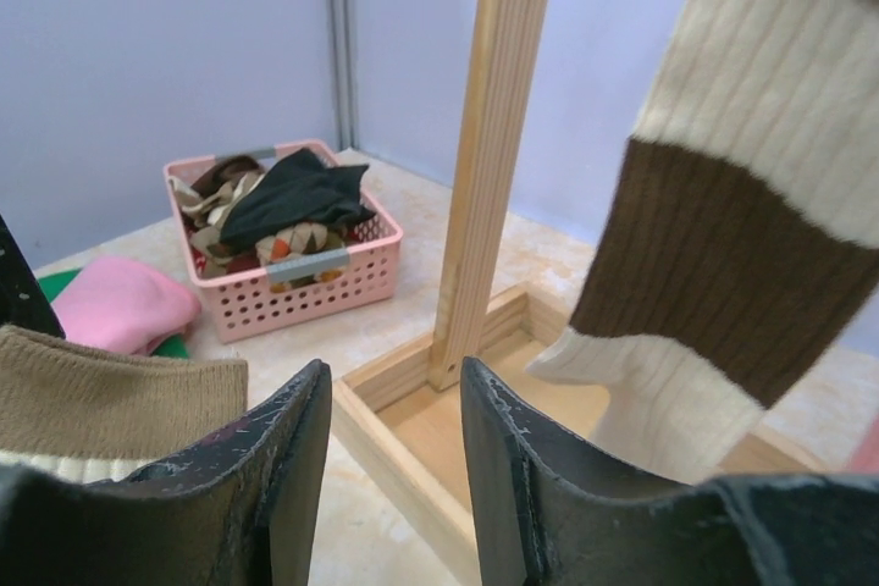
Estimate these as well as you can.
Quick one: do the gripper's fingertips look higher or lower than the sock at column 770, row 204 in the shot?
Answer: Lower
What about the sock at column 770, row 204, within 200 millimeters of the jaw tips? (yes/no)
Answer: Yes
